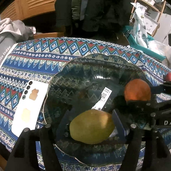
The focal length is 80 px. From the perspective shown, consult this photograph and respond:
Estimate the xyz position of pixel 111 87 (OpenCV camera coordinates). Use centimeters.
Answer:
(6.8, 0.5, 20.3)

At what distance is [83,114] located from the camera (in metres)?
0.127

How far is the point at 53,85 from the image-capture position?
0.190 m

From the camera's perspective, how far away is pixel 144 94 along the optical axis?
4.70 inches

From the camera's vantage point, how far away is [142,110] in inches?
3.77

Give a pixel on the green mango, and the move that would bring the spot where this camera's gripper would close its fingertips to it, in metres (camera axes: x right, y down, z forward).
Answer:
(92,126), offset (0.002, 0.021, -0.022)

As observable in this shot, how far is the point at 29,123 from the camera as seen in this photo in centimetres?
13.9

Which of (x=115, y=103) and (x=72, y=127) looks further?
(x=115, y=103)

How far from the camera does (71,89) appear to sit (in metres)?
0.200

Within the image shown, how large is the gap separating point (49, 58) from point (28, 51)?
0.106 meters

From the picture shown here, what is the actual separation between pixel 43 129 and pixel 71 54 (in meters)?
0.226

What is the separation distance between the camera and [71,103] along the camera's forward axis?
0.183 m

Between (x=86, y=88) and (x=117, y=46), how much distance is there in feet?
0.671

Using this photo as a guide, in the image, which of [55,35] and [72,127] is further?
[55,35]

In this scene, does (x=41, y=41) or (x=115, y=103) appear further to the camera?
(x=41, y=41)

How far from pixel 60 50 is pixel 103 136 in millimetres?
261

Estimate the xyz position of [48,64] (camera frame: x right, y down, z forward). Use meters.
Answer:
(-0.114, -0.064, 0.224)

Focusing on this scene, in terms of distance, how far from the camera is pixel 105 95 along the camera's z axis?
0.634 feet
